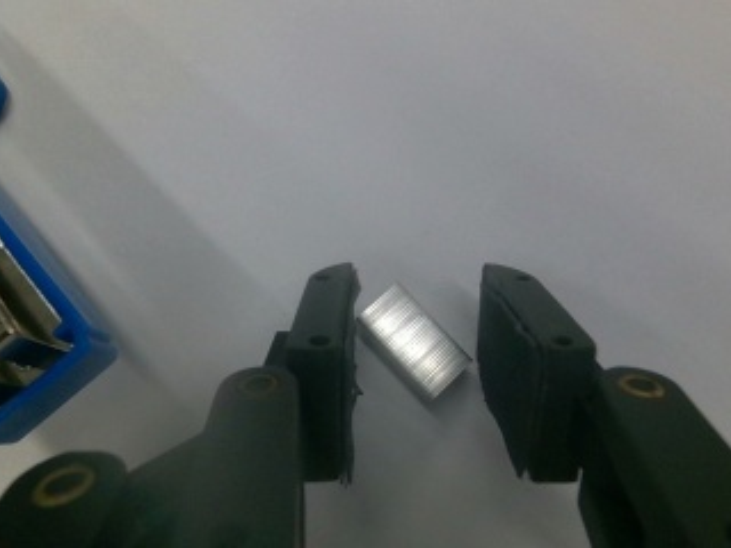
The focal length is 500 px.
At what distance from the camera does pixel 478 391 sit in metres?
0.110

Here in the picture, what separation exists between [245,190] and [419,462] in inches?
2.99

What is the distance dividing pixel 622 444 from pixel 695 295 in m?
0.077

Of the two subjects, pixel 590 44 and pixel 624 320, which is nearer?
pixel 624 320

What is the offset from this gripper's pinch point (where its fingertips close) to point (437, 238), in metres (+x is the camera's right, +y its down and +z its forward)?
(0.007, -0.015, 0.008)

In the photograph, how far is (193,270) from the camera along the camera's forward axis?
11.8 cm

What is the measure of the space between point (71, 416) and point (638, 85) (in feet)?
0.532

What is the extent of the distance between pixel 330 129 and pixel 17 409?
3.54 inches

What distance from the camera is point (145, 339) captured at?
0.113 m

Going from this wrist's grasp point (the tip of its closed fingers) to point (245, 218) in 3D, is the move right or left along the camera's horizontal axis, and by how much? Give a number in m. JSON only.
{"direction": "left", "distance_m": 0.040}

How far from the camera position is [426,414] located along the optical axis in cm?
10.9

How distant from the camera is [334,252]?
11.9cm

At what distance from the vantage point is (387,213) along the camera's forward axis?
12.2 cm

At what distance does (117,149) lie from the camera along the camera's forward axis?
127 mm

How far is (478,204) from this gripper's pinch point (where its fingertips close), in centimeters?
3.1

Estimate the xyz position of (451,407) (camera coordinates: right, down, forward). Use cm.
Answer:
(1.9, 2.9, 10.9)

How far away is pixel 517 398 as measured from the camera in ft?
0.247

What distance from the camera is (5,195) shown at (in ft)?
0.406

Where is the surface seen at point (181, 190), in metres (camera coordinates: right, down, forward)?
(-0.046, -0.021, 0.124)

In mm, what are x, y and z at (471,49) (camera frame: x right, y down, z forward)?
(29, -62, 136)

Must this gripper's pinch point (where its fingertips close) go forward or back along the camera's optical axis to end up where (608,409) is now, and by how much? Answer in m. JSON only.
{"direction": "back", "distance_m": 0.051}

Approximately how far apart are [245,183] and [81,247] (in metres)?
0.042

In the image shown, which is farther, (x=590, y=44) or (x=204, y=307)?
(x=590, y=44)

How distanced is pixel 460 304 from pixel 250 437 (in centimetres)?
6.9
